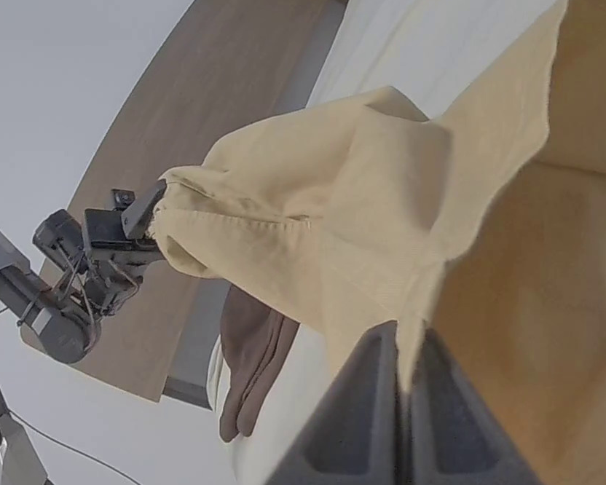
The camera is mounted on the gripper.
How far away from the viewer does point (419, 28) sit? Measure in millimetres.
approximately 450 mm
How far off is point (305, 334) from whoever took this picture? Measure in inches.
approximately 19.3 in
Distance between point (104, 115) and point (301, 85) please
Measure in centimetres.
approximately 59.2 cm
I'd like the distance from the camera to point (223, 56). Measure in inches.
approximately 42.1 in
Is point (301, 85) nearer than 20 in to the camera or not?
no
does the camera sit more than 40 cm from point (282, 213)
no
